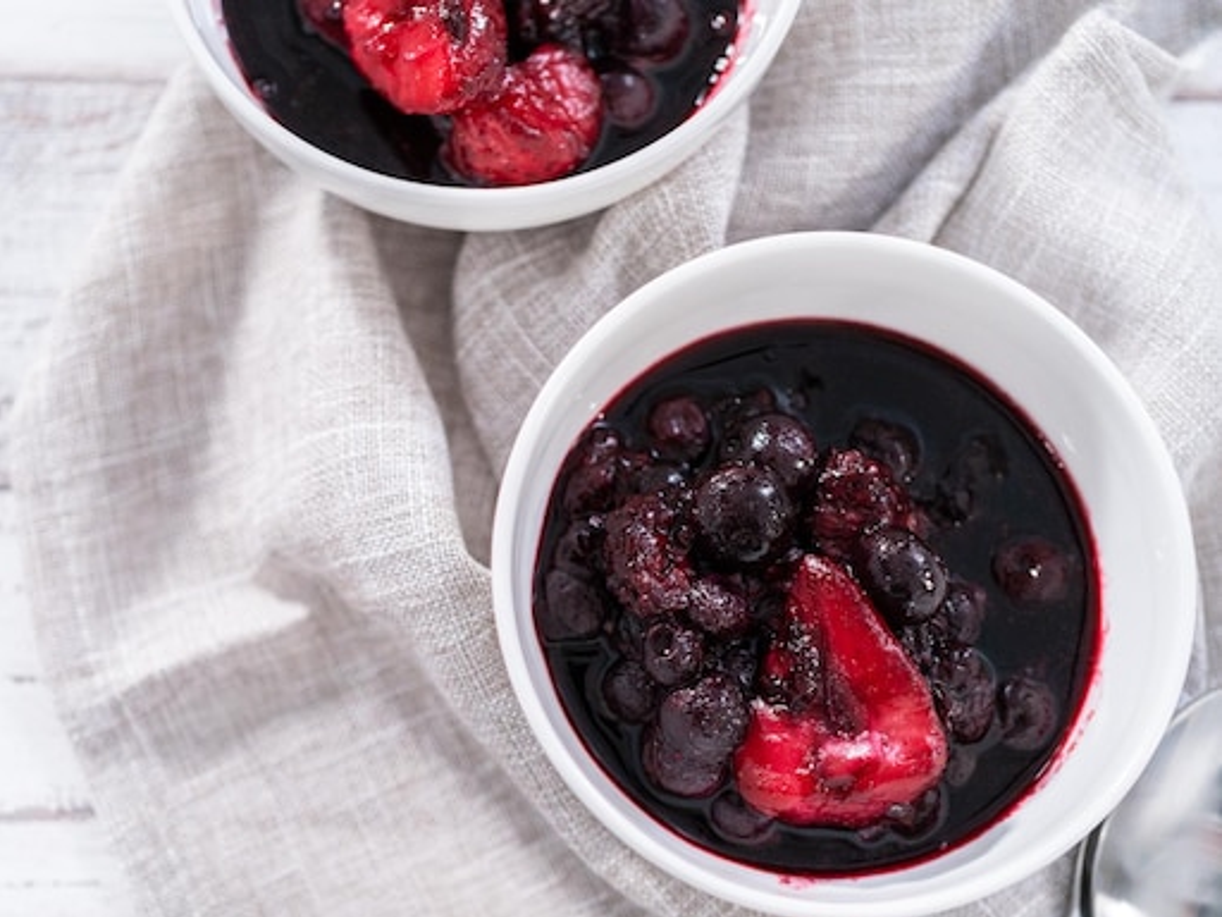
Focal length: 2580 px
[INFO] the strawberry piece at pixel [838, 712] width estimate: 2.9 centimeters.
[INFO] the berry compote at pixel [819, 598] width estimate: 9.3 centimeters.
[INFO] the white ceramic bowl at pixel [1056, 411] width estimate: 11.4 centimeters.
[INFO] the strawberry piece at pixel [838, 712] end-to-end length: 4.2 centimeters.
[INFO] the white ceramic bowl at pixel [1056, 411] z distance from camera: 43.3 centimeters.
